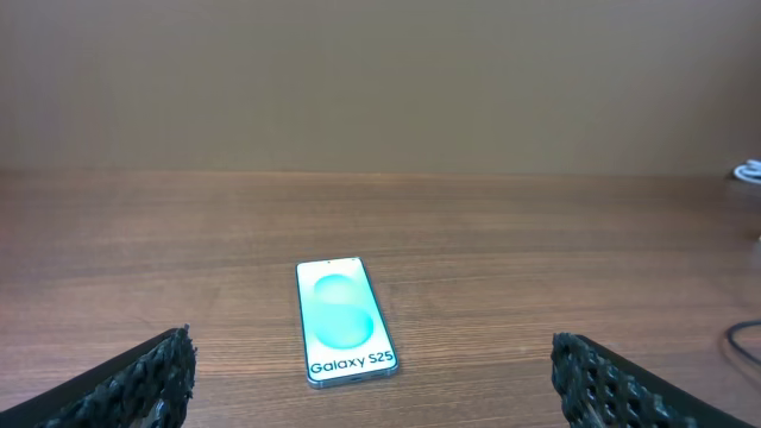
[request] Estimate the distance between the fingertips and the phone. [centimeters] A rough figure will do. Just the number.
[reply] 22
